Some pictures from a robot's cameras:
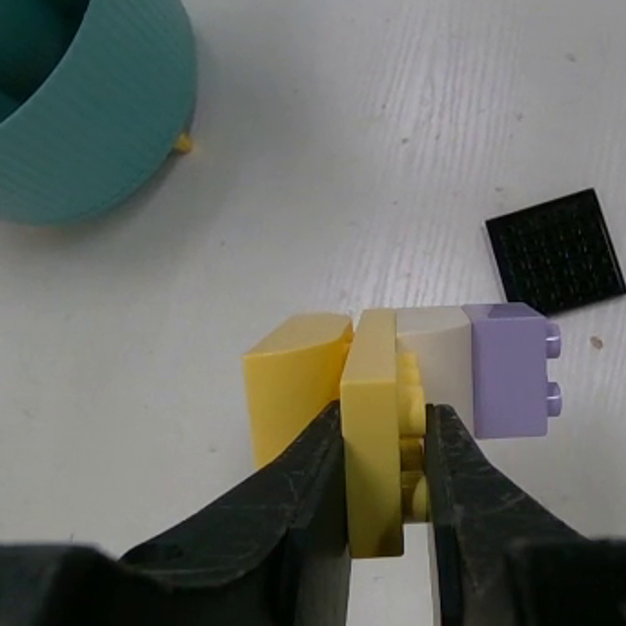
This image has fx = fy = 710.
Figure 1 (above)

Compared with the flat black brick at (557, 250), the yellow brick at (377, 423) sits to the left in the photo.
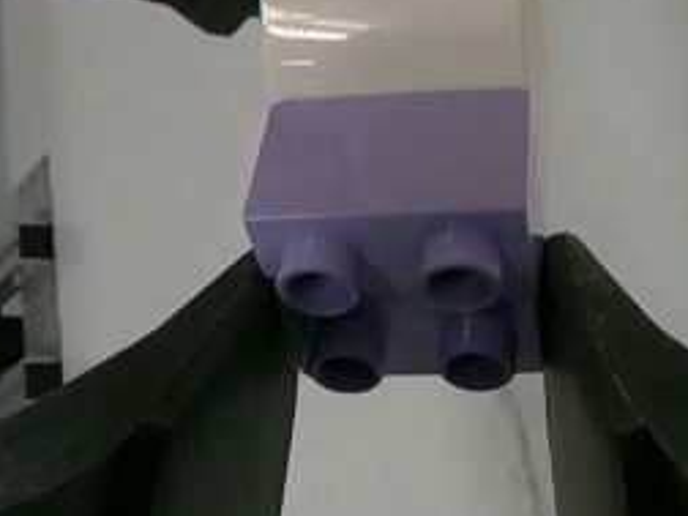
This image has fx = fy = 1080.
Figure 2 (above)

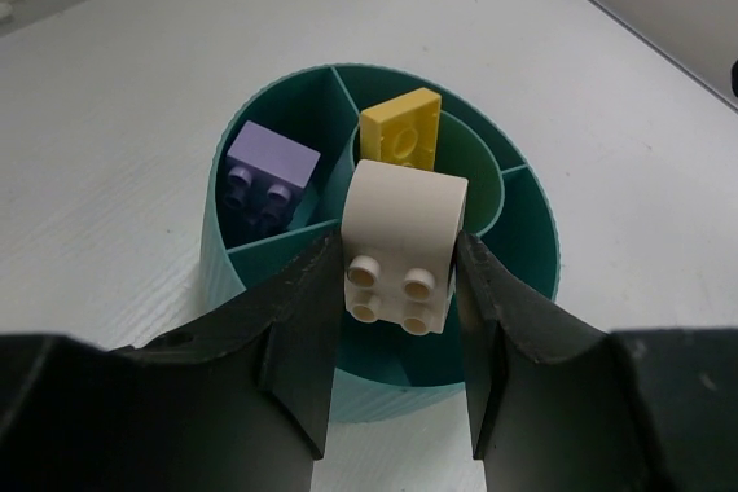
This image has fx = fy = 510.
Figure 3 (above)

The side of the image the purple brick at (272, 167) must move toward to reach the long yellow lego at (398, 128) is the right.
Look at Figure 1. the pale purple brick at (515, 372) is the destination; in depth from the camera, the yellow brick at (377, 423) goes farther
